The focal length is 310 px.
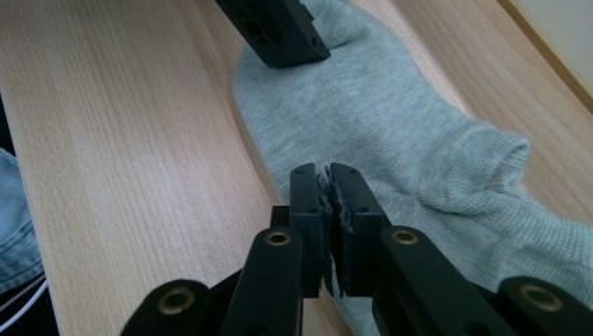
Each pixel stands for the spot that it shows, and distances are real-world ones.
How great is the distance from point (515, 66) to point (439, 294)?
5.02 inches

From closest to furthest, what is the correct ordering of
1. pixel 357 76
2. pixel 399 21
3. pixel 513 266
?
pixel 513 266 → pixel 357 76 → pixel 399 21

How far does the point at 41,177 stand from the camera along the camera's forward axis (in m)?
0.12

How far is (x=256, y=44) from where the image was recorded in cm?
10.8

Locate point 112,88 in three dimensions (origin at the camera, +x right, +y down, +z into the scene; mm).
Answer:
(-79, -34, 130)

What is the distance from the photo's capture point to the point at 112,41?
0.448 ft

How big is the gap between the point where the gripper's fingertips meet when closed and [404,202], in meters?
0.03

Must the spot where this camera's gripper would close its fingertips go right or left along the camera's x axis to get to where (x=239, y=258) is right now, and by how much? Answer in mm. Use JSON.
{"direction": "left", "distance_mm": 29}

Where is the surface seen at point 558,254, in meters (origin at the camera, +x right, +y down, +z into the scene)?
(0.075, 0.025, 0.087)

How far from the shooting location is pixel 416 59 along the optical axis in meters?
0.13

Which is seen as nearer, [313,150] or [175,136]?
[313,150]

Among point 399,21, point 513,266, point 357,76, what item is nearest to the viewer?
point 513,266

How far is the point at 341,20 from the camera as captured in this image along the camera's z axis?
116mm

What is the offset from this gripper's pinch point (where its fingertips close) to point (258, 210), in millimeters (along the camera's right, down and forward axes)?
(-23, 10, 3)

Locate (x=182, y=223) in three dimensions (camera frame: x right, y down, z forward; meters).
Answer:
(-0.043, 0.021, 0.114)

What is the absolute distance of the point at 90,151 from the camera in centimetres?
12.2

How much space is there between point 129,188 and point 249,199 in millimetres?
48

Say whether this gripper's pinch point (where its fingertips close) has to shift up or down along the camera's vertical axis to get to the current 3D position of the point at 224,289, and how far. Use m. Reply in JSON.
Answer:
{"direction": "down", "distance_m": 0.016}

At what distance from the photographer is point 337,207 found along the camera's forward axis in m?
0.07

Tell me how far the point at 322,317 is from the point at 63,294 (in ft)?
0.30

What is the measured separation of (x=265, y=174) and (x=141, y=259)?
55 millimetres

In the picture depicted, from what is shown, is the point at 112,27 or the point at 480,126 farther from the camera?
the point at 112,27

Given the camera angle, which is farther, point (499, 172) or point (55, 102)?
point (55, 102)

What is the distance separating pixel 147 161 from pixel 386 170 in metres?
0.09

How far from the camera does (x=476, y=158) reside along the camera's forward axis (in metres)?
0.10

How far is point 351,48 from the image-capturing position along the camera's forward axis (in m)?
0.12

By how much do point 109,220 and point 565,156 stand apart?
0.588 ft
